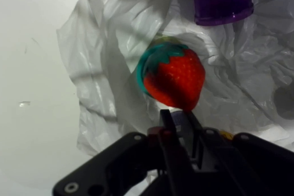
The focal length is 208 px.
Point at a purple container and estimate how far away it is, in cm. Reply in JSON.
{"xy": [223, 7], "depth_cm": 15.9}
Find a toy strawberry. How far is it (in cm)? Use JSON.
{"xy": [179, 77], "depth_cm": 13.8}
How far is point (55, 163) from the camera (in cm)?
31.0
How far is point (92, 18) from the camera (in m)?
0.140
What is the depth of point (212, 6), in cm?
16.0
